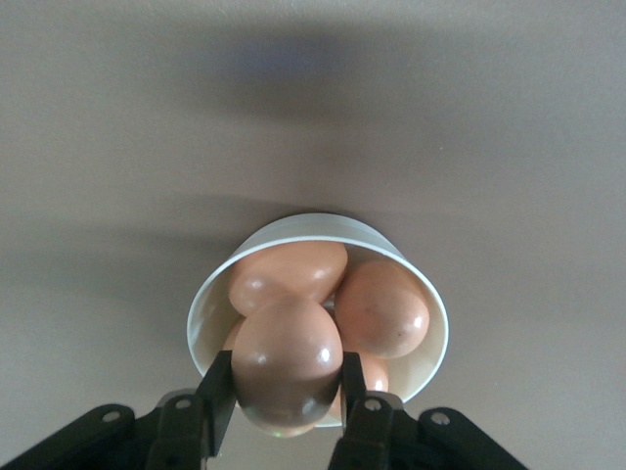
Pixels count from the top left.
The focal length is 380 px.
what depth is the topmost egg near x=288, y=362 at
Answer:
~130 mm.
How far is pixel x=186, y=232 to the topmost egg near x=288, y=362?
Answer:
~102 mm.
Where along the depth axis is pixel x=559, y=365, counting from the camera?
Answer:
~251 mm.
